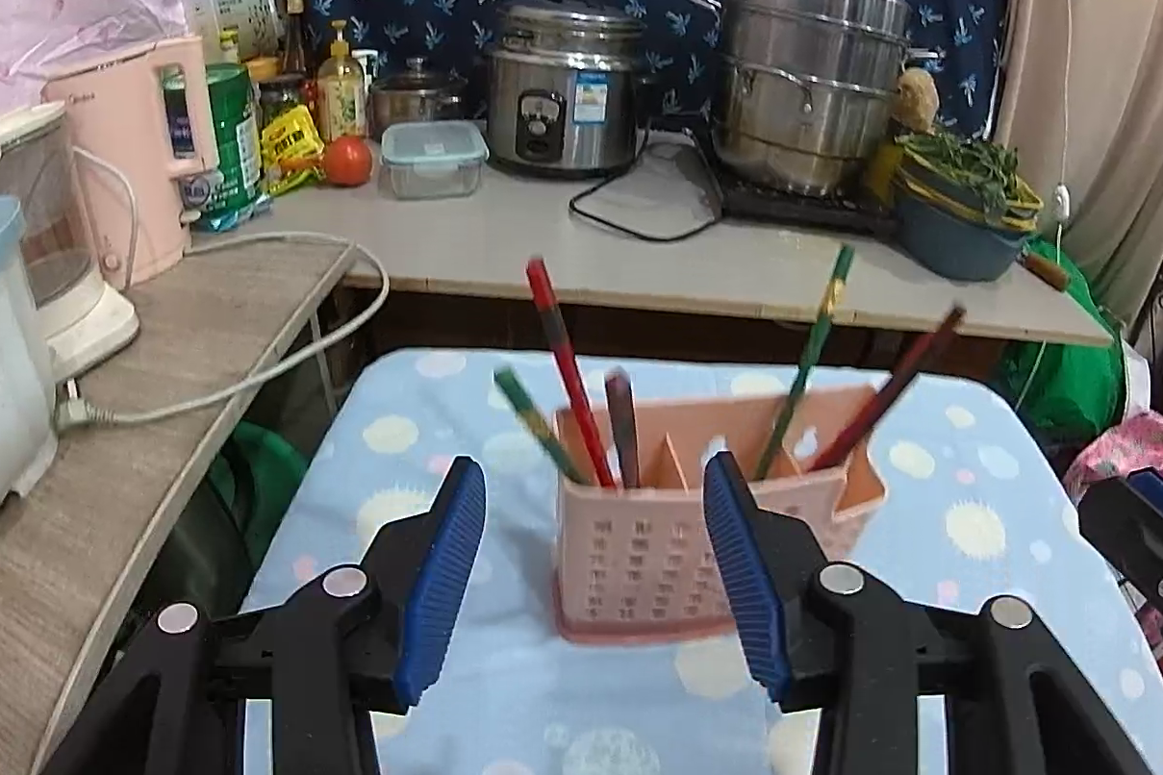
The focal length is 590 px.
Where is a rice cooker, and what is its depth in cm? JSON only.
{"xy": [562, 88], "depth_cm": 78.9}
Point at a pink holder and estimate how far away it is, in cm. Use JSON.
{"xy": [668, 545], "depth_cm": 26.9}
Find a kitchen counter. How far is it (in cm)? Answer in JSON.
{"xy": [494, 247], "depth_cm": 67.5}
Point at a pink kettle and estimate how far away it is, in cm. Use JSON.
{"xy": [143, 151], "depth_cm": 46.2}
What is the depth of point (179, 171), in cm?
51.1
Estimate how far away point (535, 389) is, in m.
0.525
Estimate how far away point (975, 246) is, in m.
0.680
